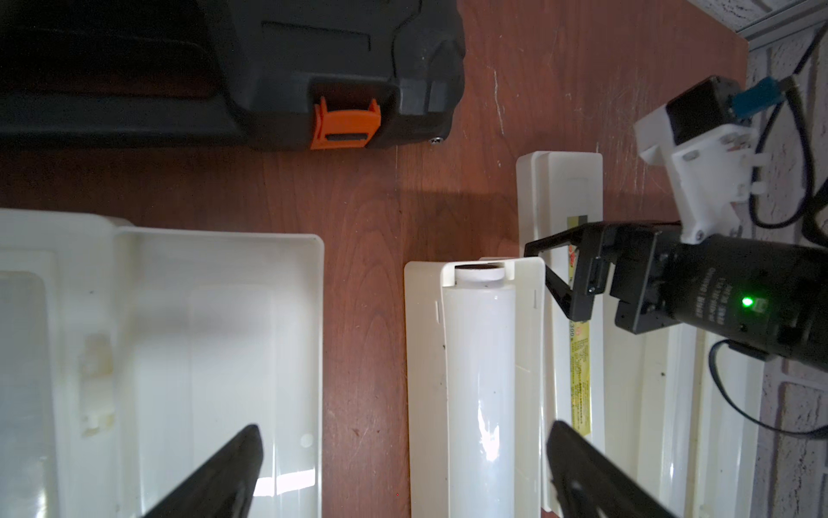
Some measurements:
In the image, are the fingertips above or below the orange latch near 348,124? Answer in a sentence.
In the image, the fingertips are below the orange latch near 348,124.
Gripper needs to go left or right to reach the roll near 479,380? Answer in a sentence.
The roll near 479,380 is positioned to the gripper's right.
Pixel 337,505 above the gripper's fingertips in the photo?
No.
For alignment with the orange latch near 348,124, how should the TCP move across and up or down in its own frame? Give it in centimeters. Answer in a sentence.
The sideways and vertical offset from the gripper's axis to the orange latch near 348,124 is 3.2 cm left and 8.0 cm up.
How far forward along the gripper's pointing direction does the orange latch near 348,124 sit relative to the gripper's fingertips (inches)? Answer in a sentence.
Moving straight along its axis, the tool tip reaches the level of the orange latch near 348,124 after 4.2 in.
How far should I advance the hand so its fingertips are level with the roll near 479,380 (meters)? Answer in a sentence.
Along the tool axis, the roll near 479,380 sits beyond the tool tip by 0.077 m.
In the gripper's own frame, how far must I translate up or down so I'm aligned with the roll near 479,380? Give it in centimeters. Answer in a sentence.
The TCP, moving up or down in the tool frame to center on the roll near 479,380, needs to go 6.4 cm down.
